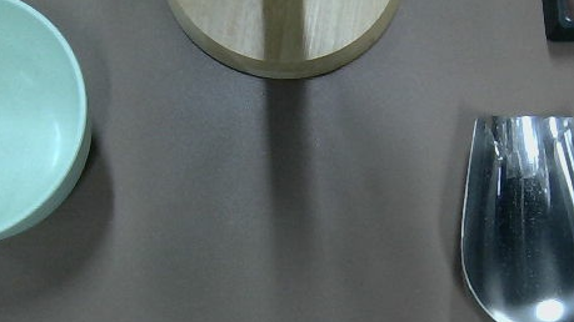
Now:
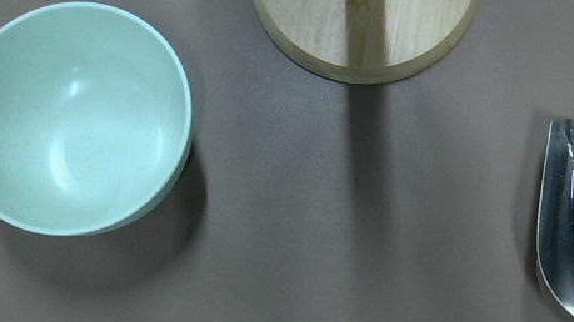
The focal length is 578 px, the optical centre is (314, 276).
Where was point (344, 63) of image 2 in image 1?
[261, 56]
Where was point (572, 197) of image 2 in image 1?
[499, 197]
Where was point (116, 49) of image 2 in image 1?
[6, 38]
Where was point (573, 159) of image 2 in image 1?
[499, 157]
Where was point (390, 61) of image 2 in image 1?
[310, 55]
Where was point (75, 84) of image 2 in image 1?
out of view
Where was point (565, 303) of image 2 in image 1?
[491, 310]
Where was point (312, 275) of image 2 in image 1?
[229, 283]
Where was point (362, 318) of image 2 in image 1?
out of view
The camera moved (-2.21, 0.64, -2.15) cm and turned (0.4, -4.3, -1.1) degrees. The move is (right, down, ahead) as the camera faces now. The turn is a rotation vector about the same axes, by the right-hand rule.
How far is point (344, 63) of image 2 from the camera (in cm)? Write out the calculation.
In image 1: (261, 56)
Lens distortion: small
With the camera's turn undone = (261, 56) rotated by (-0.4, 4.3, 1.1) degrees = (309, 61)
Disparity in x = 309 - 344 = -35 px
Pixels from centre = 309 - 314 = -5 px
Depth = (focal length * move right - pixels from centre * move ahead) / disparity = (578 * (-2.21) - (-5) * (-2.15)) / (-35) = (-1277.38 - 10.75) / (-35) = -1288.13 / (-35) = 36.8 cm
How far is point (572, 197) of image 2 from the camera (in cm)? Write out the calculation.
In image 1: (499, 197)
Lens distortion: small
With the camera's turn undone = (499, 197) rotated by (-0.4, 4.3, 1.1) degrees = (549, 203)
Disparity in x = 549 - 572 = -23 px
Pixels from centre = 549 - 314 = 235 px
Depth = (focal length * move right - pixels from centre * move ahead) / disparity = (578 * (-2.21) - 235 * (-2.15)) / (-23) = (-1277.38 - (-505.25)) / (-23) = -772.13 / (-23) = 33.6 cm
